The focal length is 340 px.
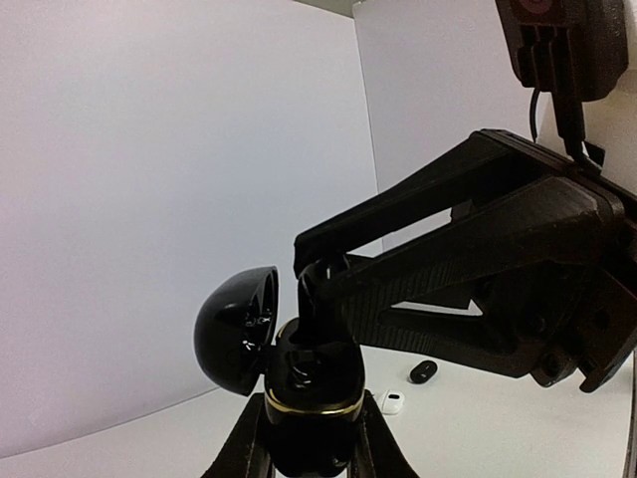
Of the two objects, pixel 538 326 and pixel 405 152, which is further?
pixel 405 152

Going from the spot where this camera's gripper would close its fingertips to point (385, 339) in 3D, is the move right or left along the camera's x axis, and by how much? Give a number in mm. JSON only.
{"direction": "right", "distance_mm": 21}

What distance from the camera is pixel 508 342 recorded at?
9.1 centimetres

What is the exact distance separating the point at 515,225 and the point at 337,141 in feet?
2.798

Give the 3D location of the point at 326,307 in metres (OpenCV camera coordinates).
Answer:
(0.005, 0.018, 0.083)

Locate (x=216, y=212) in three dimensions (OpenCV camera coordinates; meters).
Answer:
(-0.185, -0.041, 0.664)

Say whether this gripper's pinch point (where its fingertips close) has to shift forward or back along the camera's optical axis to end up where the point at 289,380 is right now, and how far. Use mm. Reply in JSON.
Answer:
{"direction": "back", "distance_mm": 22}

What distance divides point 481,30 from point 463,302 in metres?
0.847

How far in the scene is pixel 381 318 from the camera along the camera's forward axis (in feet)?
0.290

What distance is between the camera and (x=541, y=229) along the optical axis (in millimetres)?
68

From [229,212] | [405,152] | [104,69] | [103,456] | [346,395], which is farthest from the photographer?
[405,152]

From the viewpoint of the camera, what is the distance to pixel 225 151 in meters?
0.670

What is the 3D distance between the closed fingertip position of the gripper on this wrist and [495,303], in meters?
0.066

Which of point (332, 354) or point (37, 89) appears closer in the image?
point (332, 354)

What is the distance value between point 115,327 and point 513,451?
675 mm

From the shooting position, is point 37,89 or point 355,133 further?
point 355,133

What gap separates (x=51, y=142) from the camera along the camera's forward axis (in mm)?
442

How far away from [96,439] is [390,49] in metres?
1.173

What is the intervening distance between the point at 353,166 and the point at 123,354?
737 millimetres

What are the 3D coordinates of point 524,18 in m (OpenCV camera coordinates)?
(0.060, -0.060, 0.069)

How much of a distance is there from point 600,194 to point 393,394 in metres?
0.543

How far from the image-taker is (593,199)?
2.63 inches

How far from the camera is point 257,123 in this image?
71.8 centimetres

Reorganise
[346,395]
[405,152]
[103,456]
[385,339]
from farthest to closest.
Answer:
1. [405,152]
2. [103,456]
3. [385,339]
4. [346,395]

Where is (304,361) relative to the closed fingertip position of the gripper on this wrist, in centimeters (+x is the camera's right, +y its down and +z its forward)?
(-0.1, -2.2, -1.6)

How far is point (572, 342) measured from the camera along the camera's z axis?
0.082 m

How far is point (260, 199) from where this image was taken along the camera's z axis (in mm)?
734
